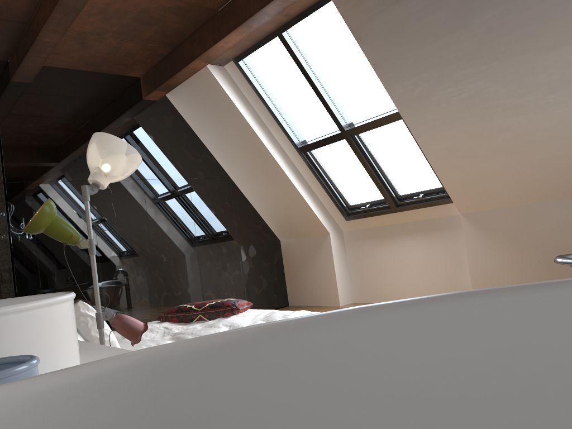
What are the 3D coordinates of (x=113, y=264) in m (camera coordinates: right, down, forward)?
(-2.08, 0.60, 5.96)

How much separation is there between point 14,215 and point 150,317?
1960 millimetres

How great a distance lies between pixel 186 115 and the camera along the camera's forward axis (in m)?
6.77

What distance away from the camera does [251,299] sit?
715 cm

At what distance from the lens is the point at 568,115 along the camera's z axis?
3.96 meters

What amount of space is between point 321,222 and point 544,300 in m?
6.53

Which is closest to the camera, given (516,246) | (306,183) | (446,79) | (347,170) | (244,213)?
(446,79)

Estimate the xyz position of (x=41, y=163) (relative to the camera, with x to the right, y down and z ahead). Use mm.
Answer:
(-2762, -571, 5600)

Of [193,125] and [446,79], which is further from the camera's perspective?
[193,125]

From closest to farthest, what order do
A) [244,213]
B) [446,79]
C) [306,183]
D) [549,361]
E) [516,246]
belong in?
[549,361] → [446,79] → [516,246] → [306,183] → [244,213]

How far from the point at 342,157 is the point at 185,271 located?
2.54m

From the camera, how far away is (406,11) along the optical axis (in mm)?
4107

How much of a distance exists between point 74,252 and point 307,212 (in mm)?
2959

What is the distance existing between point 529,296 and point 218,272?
22.3ft

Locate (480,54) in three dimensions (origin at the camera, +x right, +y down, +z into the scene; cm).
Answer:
(158, -130, 401)

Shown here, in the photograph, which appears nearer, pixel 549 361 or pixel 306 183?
pixel 549 361

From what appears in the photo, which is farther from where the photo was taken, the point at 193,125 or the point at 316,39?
the point at 193,125

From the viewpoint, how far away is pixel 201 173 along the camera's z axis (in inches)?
272

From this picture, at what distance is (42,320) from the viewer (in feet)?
2.35

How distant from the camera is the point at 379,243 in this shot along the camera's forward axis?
6.49m

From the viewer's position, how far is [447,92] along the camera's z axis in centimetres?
440

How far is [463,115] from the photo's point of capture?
4.47 metres

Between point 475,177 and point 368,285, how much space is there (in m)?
2.37
